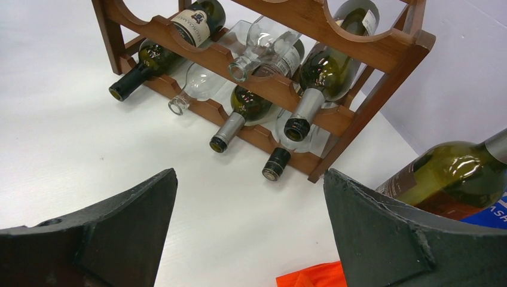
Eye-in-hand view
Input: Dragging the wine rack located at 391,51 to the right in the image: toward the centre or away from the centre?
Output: Away from the centre
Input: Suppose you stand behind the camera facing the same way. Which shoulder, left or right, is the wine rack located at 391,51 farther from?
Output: Left
